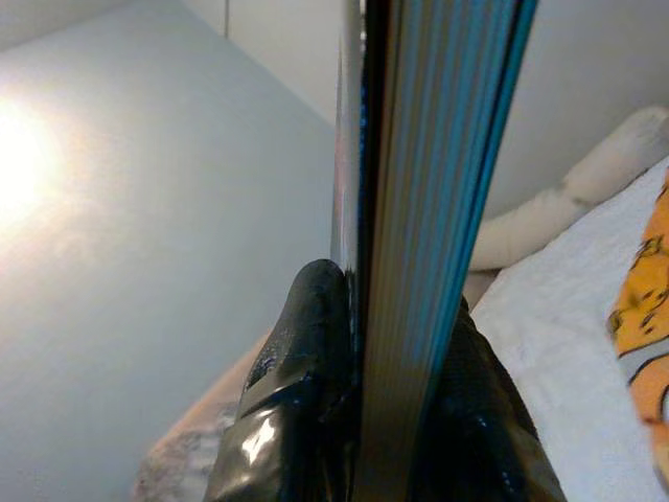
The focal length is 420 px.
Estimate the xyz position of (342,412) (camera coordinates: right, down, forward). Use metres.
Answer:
(0.001, 0.024, 0.061)

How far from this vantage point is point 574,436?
0.526m

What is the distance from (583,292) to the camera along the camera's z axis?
2.679 ft

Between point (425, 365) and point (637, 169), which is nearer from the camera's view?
point (425, 365)

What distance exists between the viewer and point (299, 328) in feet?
0.222

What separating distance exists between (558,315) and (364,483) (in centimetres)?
88.8

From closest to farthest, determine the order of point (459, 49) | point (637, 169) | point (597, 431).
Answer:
point (459, 49) < point (597, 431) < point (637, 169)

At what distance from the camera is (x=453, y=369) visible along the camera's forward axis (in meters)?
0.063

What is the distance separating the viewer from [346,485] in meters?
0.064

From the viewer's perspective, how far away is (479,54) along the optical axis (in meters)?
0.051

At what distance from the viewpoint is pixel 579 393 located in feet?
1.918

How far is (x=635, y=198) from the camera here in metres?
0.911

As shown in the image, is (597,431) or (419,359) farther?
(597,431)

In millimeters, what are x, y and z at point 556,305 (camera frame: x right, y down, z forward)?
(458, 123, 871)

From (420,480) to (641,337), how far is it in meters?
0.516

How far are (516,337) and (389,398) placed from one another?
96.9 centimetres

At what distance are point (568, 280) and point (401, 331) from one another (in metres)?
0.987

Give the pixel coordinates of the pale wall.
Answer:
(127, 210)
